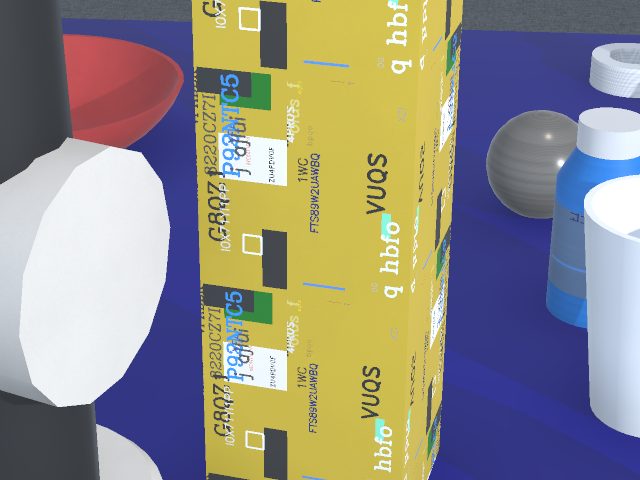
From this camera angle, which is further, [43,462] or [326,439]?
[326,439]

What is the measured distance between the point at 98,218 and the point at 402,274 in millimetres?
101

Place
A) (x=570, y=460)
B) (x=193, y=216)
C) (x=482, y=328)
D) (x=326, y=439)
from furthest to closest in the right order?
(x=193, y=216)
(x=482, y=328)
(x=570, y=460)
(x=326, y=439)

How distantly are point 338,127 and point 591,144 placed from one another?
22.0 cm

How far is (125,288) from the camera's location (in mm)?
458

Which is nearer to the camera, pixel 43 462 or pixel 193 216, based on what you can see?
pixel 43 462

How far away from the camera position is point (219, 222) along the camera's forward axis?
1.593 ft

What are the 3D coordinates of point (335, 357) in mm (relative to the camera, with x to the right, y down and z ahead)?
(5, 39, 496)

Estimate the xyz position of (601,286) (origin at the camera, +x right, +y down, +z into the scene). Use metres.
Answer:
(0.110, 0.018, 0.576)

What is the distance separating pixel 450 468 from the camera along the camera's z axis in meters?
0.576

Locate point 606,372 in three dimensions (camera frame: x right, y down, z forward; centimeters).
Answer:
(11.5, 5.3, 59.2)

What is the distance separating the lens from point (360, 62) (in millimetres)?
448

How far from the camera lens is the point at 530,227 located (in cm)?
77.2

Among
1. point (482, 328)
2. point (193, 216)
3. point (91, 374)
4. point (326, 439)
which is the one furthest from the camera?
point (193, 216)

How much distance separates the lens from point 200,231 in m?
0.489

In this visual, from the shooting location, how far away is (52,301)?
1.387 ft

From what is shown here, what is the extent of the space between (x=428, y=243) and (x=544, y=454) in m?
0.130

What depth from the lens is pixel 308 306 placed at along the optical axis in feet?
1.608

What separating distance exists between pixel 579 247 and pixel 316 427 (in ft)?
0.660

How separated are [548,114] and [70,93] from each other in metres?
0.310

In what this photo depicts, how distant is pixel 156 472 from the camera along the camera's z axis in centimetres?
51.7

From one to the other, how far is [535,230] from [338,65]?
0.339 m
